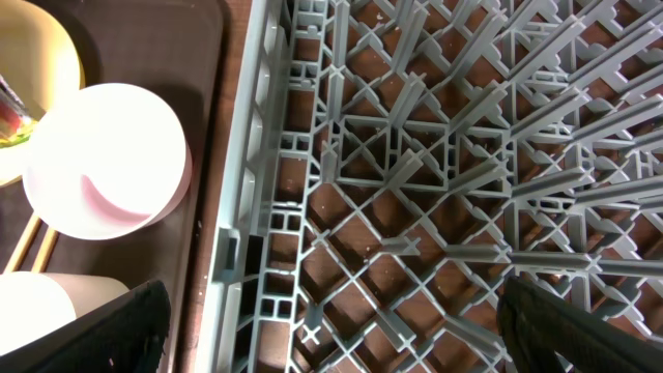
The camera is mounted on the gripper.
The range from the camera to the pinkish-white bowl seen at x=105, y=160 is 28.7cm.
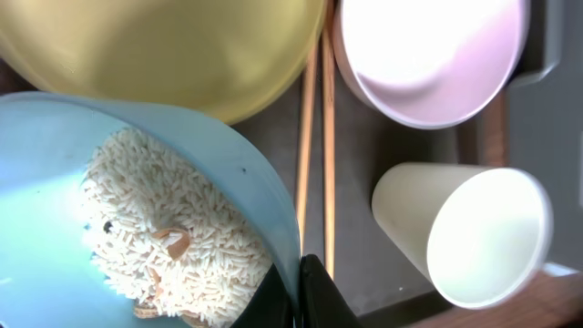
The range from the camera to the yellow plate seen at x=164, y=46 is 18.3cm.
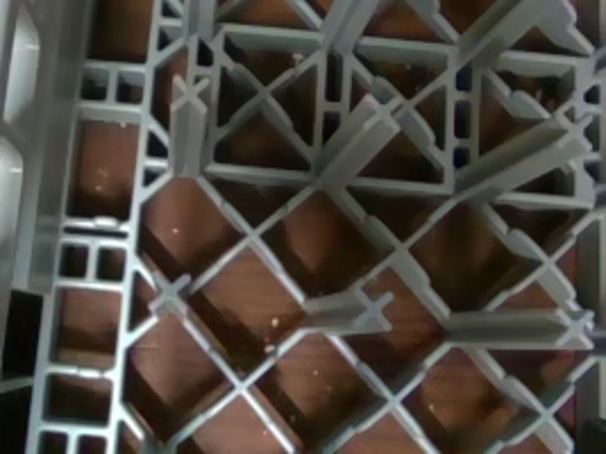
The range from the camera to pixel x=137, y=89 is 28.0cm.
